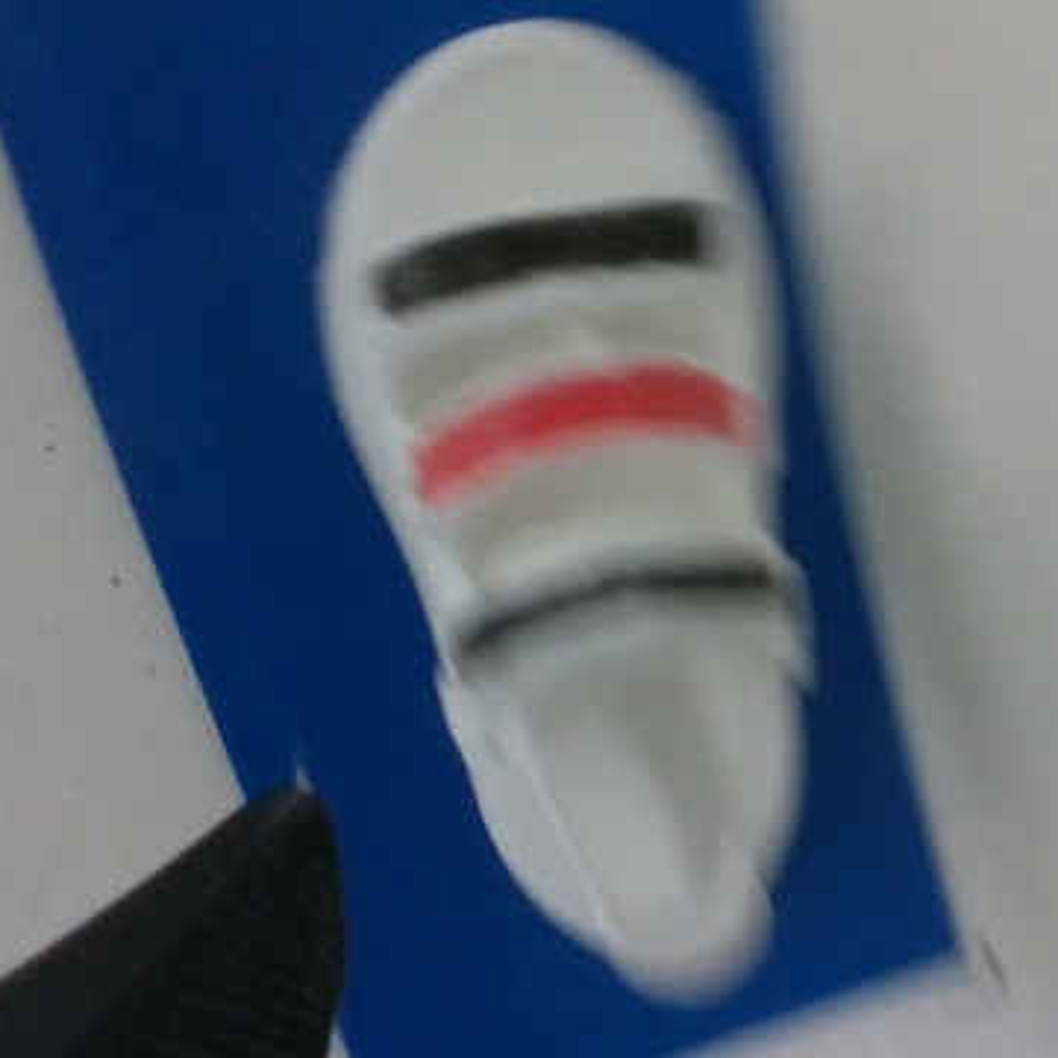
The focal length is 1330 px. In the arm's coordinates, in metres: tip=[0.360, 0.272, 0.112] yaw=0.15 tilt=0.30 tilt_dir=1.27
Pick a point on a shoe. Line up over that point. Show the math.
Shoe: at (571, 559)
Going straight down, the gripper lands at: (668, 733)
Offset right in the picture ≈ -0.013 m
Offset up in the picture ≈ 0.023 m
Picture right, in the arm's axes = (cos(yaw), sin(yaw)) = (cos(0.15), sin(0.15)) = (0.989, 0.149)
Picture up, in the arm's axes = (-sin(yaw), cos(yaw)) = (-0.149, 0.989)
Move = offset right · picture right + offset up · picture up = -0.013 · (0.989, 0.149) + 0.023 · (-0.149, 0.989) = (-0.016, 0.021) m
Target = tip + move = (0.360, 0.272) + (-0.016, 0.021) = (0.344, 0.293) m
Length of the move = √((-0.016)² + 0.021²) = 0.026 m
Lined up already (within 0.02 m)? 0.026 ≥ 0.02, so no
